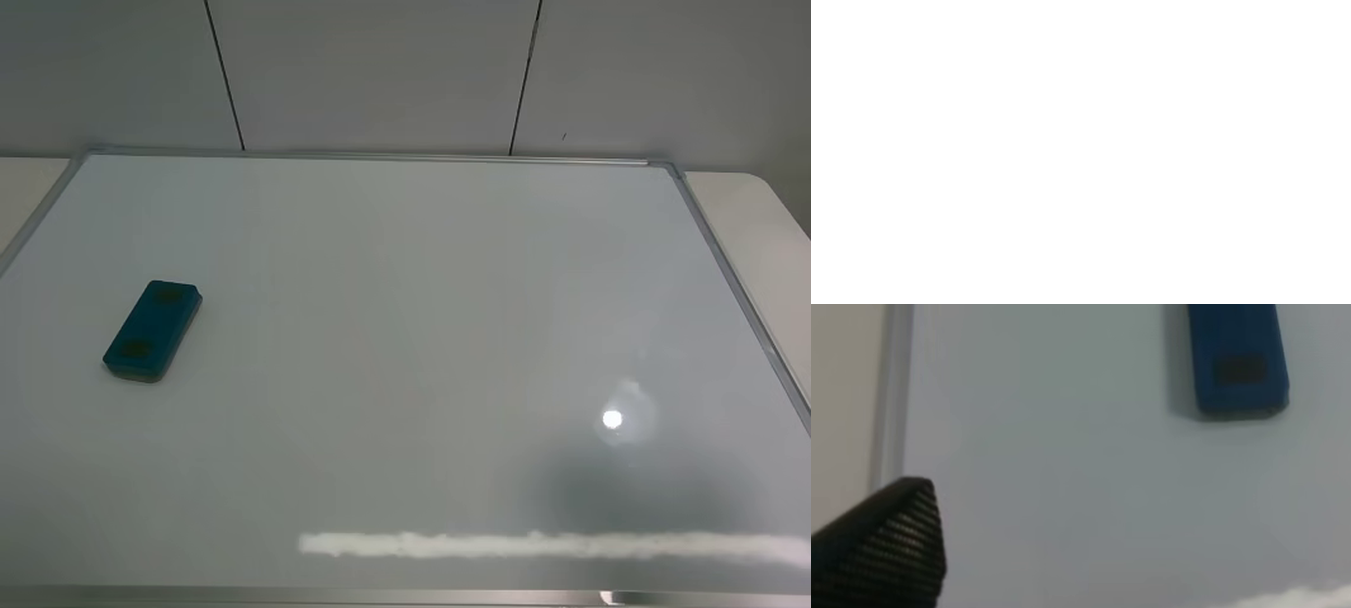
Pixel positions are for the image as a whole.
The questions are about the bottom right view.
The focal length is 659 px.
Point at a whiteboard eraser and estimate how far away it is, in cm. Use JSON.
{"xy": [1235, 334], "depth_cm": 40.3}
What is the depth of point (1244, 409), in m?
0.394
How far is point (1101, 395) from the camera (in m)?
0.434
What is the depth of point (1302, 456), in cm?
39.3
